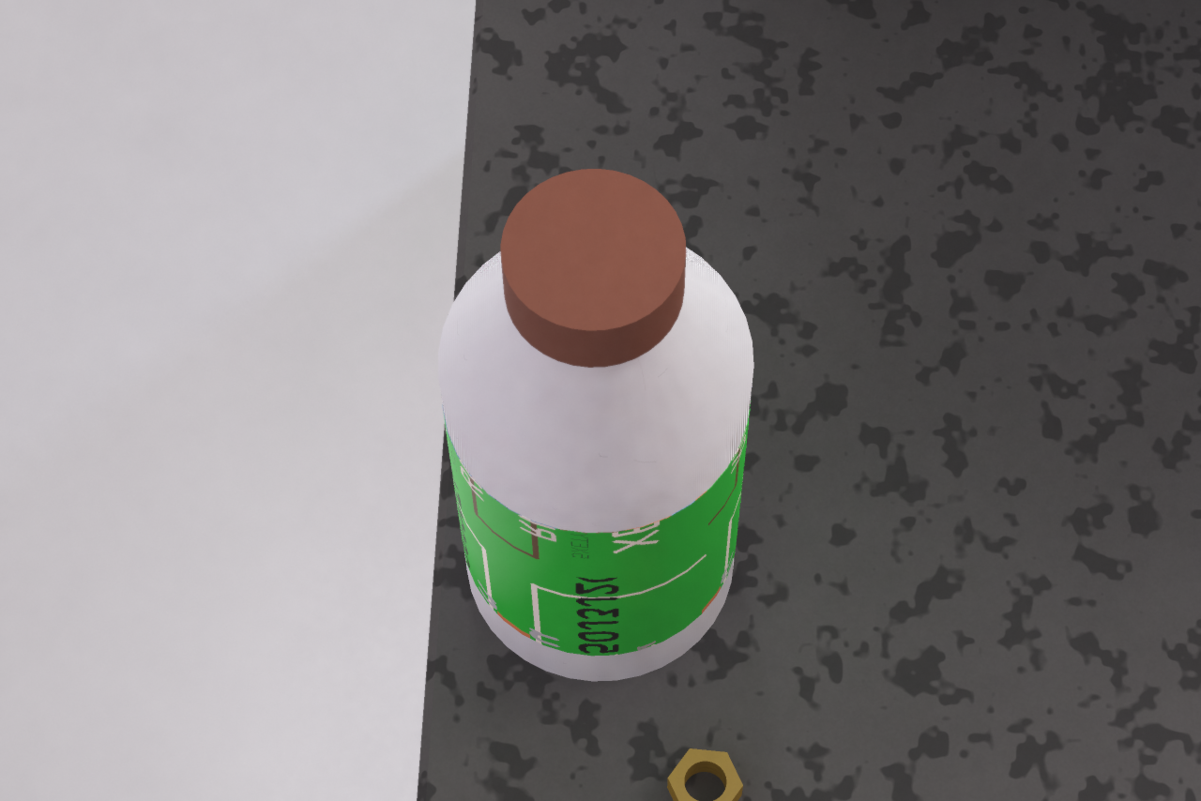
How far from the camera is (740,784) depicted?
49.5cm

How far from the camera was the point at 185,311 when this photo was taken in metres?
1.471

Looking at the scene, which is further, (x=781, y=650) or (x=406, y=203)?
(x=406, y=203)

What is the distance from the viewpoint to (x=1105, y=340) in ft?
1.788

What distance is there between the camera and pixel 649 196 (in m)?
0.413

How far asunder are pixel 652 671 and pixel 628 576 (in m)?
0.055

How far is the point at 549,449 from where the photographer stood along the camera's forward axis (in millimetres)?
427

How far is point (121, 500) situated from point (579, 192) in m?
1.044

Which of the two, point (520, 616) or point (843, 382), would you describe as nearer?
point (520, 616)

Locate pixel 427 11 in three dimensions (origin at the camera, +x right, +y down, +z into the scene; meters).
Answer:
(-0.107, -0.240, 1.562)

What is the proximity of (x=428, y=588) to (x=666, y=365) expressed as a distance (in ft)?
3.230

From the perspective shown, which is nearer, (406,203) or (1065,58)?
(1065,58)

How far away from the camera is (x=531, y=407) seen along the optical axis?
1.390ft

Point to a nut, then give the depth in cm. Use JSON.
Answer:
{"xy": [705, 763], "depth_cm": 49.9}

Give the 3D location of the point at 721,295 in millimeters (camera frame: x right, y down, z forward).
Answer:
(21, -18, 441)

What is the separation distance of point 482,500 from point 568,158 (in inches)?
5.32

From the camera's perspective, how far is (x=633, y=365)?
1.369 ft

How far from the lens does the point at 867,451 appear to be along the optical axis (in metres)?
0.534
